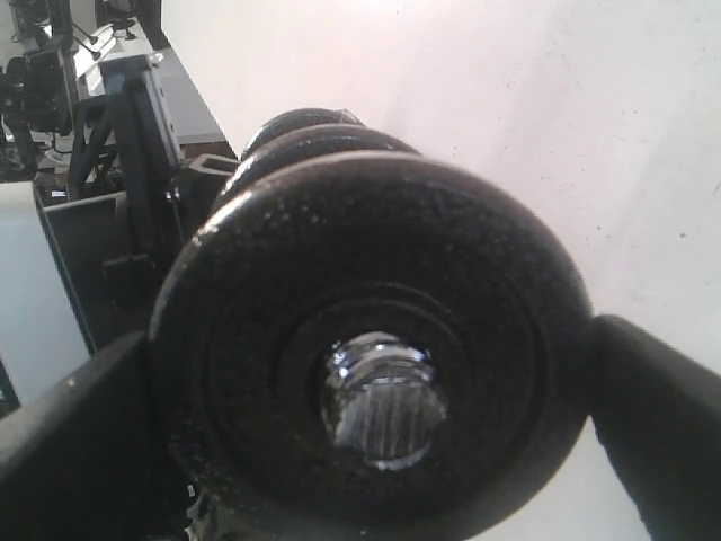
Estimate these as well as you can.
the spot at <138, 237>/the spot at <335, 519> farther from lens: spot at <138, 237>
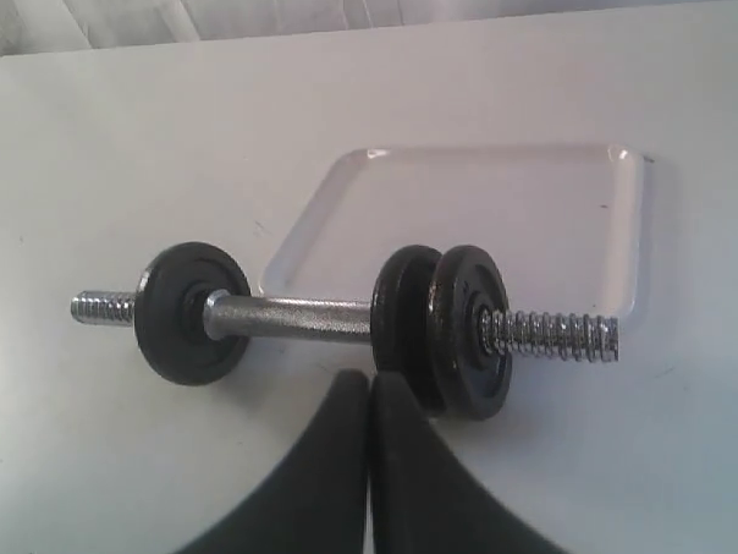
the spot at <125, 27>/the spot at <81, 177> farther from lens: spot at <125, 27>
